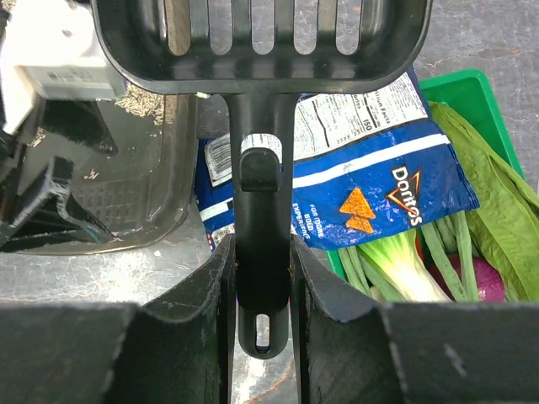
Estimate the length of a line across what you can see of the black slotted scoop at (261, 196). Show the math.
Physical span ≈ 12.3 cm
Edge pixels: (261, 55), (261, 358)
Apparent span = 358 − 55 = 303 px
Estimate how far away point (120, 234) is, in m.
0.324
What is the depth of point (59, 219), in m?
0.218
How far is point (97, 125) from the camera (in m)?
0.287
